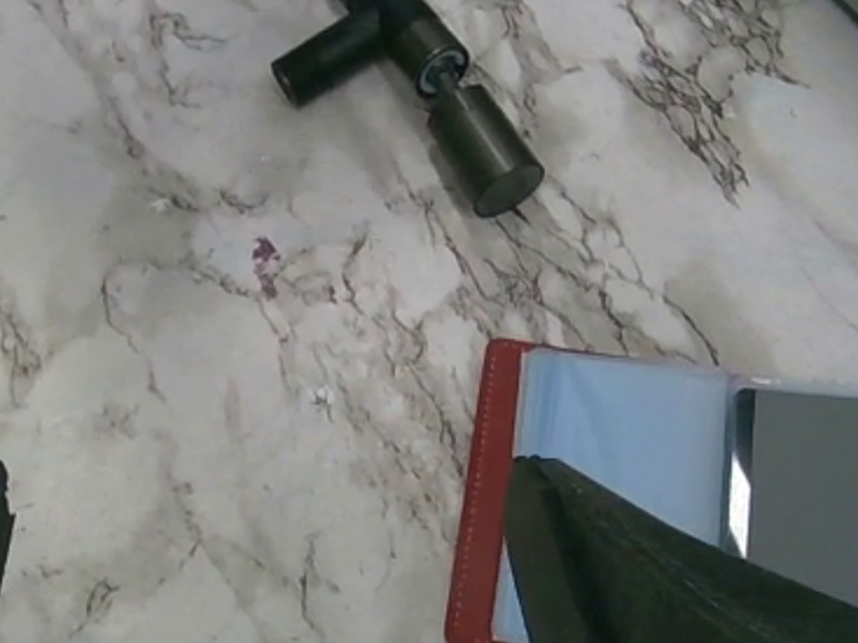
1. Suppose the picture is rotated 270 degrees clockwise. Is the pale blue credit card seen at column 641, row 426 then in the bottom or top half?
top
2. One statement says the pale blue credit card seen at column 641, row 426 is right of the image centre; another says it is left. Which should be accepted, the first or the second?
the first
